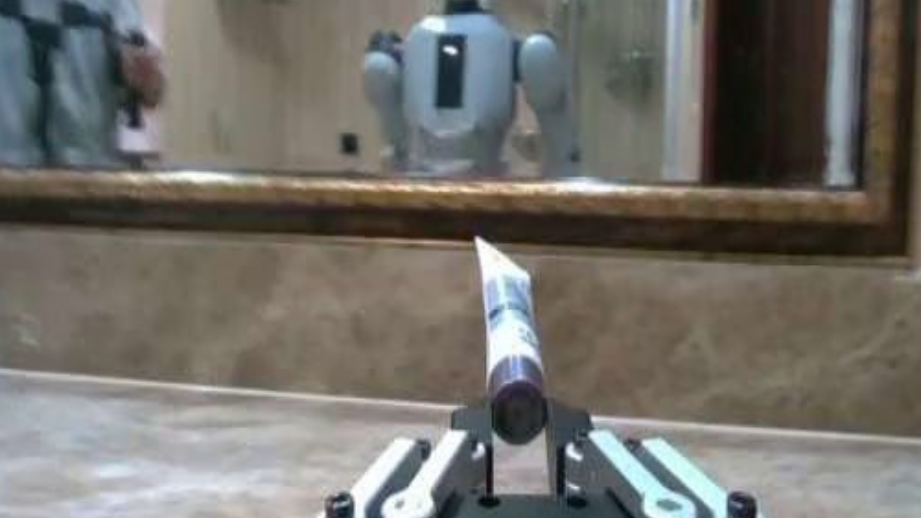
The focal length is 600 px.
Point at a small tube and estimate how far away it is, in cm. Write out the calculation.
Pixel: (512, 341)
Edges: (489, 342), (537, 339)
Size in pixels = sqrt((537 - 489)**2 + (342 - 339)**2) = 48 px
True size ~ 1.9 cm
Depth = focal length * true size / size in pixels = 600 * 1.9 / 48 = 23.8 cm
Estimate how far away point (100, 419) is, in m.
0.571
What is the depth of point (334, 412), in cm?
60.7
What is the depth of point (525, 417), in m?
0.211
